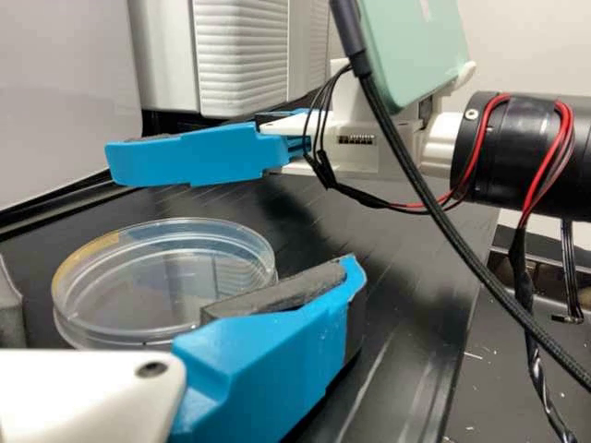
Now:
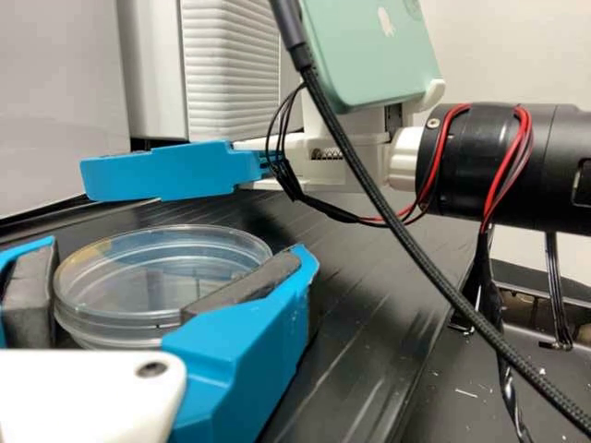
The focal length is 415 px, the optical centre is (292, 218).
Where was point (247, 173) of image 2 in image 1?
[276, 158]
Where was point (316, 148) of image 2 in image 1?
[346, 133]
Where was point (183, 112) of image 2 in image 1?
[194, 83]
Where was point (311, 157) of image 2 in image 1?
[339, 141]
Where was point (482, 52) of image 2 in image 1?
[492, 13]
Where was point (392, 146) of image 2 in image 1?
[427, 134]
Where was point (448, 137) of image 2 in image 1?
[487, 129]
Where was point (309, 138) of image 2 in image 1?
[341, 124]
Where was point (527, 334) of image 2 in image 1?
hidden
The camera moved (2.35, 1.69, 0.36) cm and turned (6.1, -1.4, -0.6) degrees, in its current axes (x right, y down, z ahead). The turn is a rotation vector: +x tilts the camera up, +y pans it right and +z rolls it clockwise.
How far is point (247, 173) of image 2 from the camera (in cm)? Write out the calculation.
Match in image 1: (276, 158)
Lens distortion: small
With the camera's turn undone = (276, 158) rotated by (-6.1, 1.4, 0.6) degrees = (287, 203)
Parallax in x = 287 - 247 = 40 px
Pixels from centre = 287 - 292 = -5 px
Depth = (focal length * move right - pixels from centre * move ahead) / parallax = (415 * 2.35 - (-5) * 0.36) / 40 = (975.25 - (-1.8)) / 40 = 977.05 / 40 = 24.4 cm
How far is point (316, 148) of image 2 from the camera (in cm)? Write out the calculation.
Match in image 1: (346, 133)
Lens distortion: small
With the camera's turn undone = (346, 133) rotated by (-6.1, 1.4, 0.6) degrees = (356, 179)
Parallax in x = 356 - 316 = 40 px
Pixels from centre = 356 - 292 = 64 px
Depth = (focal length * move right - pixels from centre * move ahead) / parallax = (415 * 2.35 - 64 * 0.36) / 40 = (975.25 - 23.04) / 40 = 952.21 / 40 = 23.8 cm
